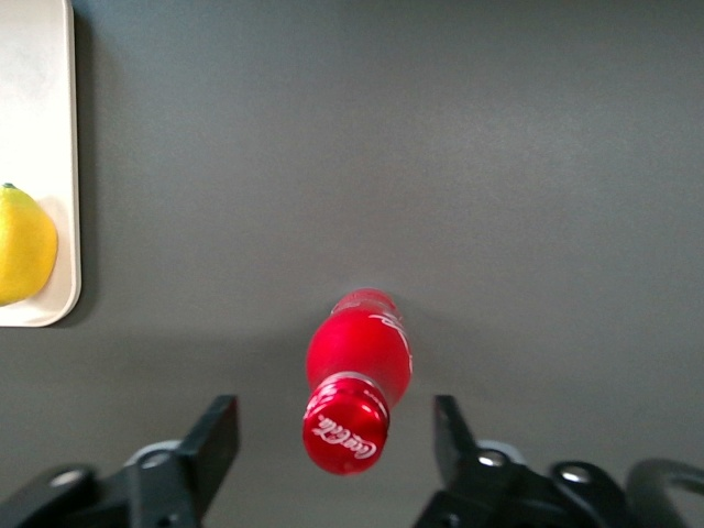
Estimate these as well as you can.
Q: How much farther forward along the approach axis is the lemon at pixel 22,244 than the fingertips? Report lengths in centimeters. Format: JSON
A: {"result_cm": 13.4}
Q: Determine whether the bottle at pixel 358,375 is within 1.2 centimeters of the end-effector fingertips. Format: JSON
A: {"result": false}
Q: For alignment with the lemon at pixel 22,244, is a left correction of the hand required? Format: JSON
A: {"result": true}
